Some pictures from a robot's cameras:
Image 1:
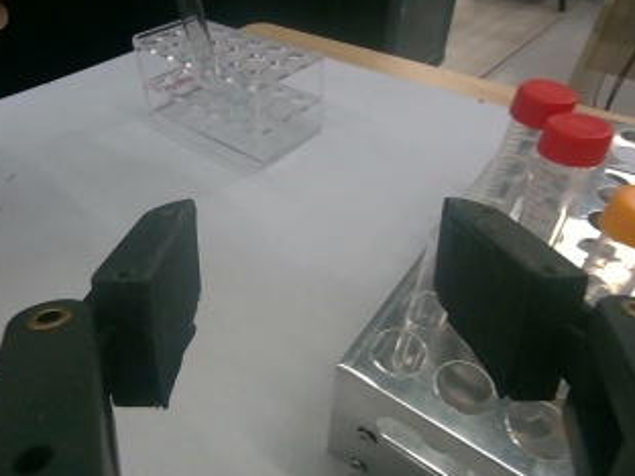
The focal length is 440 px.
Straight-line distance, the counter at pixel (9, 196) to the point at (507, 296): 15 inches.
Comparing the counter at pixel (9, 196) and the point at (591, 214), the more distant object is the counter at pixel (9, 196).
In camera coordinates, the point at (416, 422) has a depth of 6 inches.
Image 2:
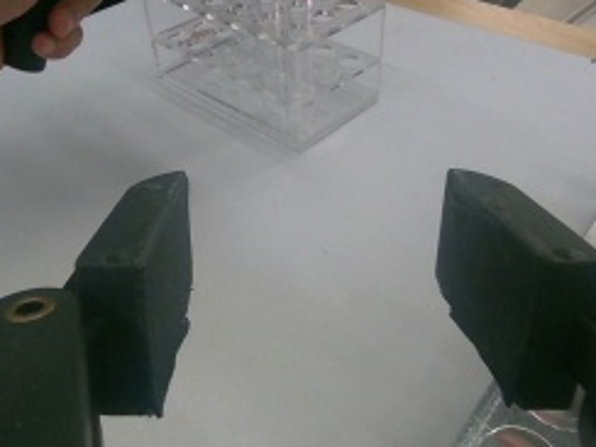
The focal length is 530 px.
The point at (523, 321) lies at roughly 3 inches from the camera.
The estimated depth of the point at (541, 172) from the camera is 12 inches.
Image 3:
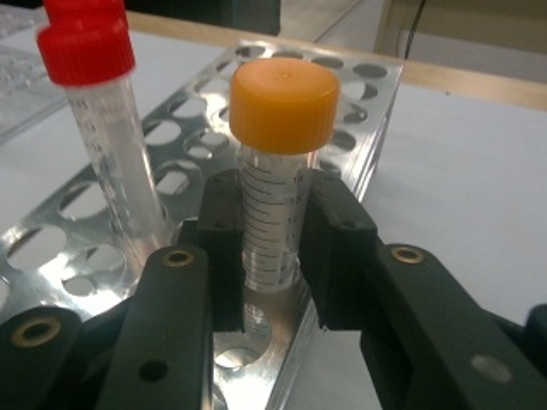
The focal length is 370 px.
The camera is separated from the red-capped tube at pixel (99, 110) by 4 inches.
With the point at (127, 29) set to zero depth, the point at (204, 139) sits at 3 inches.
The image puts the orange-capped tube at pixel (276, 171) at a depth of 3 inches.
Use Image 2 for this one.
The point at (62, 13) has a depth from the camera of 10 inches.
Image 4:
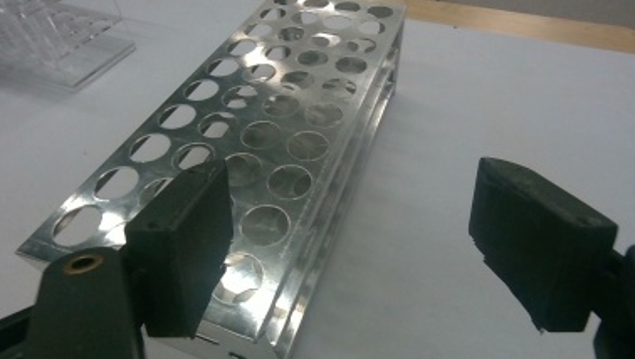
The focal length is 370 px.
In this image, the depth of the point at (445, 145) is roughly 11 inches.
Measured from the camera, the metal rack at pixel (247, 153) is 7 inches away.
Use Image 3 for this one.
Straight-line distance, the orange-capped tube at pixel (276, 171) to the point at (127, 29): 2 inches.
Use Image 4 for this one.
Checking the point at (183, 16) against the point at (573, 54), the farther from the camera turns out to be the point at (183, 16).
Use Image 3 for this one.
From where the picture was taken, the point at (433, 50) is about 54 inches away.
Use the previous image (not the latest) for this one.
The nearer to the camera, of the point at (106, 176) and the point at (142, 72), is the point at (106, 176).
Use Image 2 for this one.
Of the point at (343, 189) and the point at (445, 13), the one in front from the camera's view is the point at (343, 189).
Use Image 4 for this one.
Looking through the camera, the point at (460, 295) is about 8 inches away.
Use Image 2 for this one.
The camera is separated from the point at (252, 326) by 10 inches.
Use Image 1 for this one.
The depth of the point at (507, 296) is 3 inches.
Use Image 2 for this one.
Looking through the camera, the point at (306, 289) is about 10 inches away.
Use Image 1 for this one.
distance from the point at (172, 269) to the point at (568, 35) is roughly 124 inches
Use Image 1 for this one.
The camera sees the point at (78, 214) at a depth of 12 inches.
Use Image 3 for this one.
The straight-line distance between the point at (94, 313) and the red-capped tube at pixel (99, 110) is 2 inches.
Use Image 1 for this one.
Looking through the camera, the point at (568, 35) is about 103 inches away.
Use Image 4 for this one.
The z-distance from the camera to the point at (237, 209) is 6 inches.
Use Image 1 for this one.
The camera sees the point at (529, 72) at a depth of 88 inches.
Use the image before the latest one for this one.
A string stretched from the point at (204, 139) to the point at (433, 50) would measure 57 inches.
